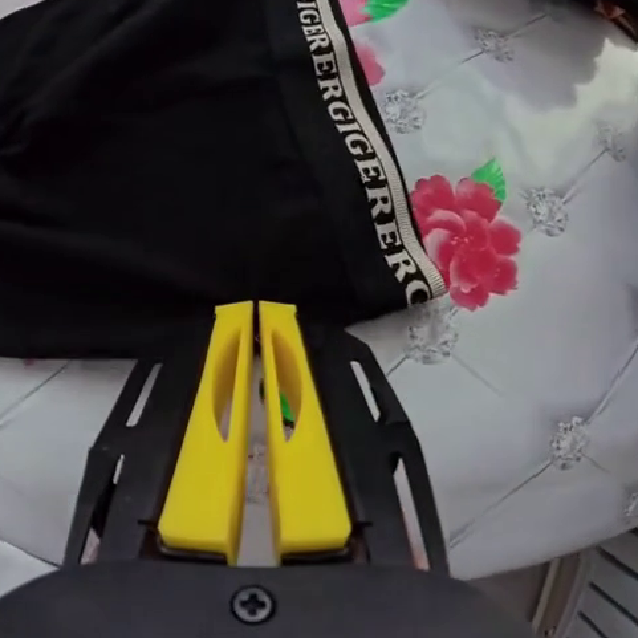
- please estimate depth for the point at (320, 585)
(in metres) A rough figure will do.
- 0.05m
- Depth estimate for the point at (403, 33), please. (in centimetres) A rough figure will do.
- 25cm
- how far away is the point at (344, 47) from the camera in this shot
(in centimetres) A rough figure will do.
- 24cm
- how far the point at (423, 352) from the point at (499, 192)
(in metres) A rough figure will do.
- 0.13m
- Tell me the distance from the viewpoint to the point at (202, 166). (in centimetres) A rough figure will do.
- 23cm
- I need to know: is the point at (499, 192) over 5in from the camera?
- yes
